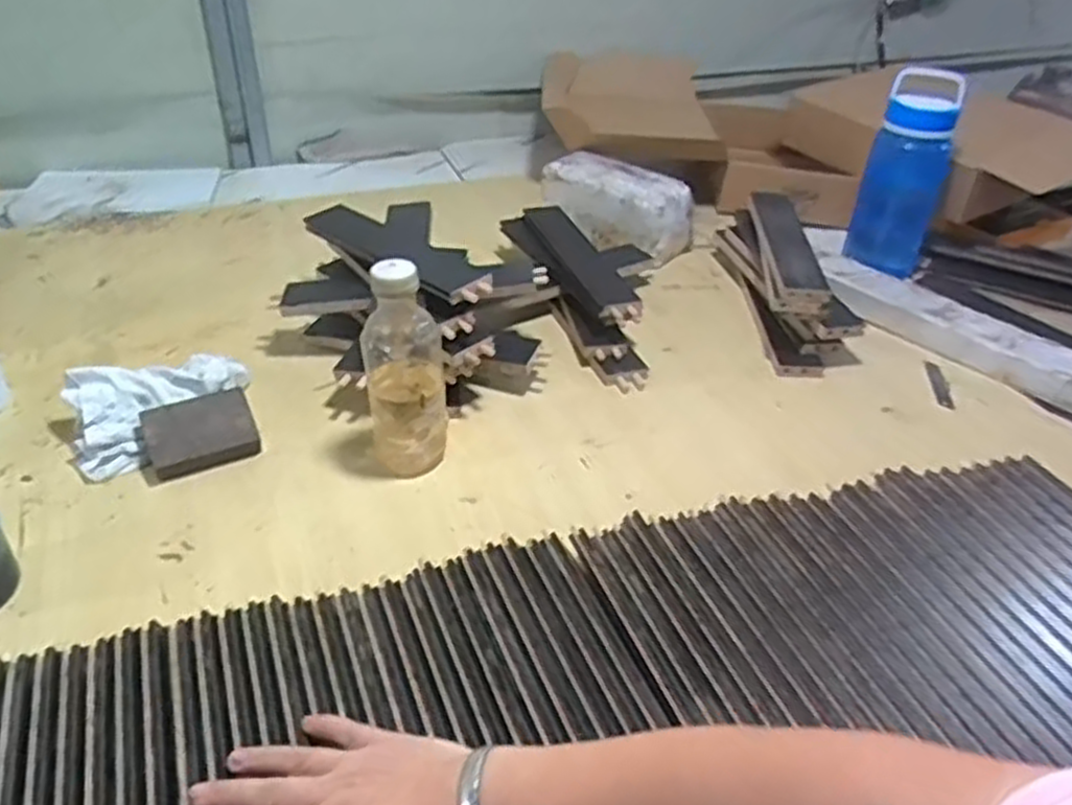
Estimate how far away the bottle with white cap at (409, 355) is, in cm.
77.9
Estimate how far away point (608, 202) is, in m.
1.19
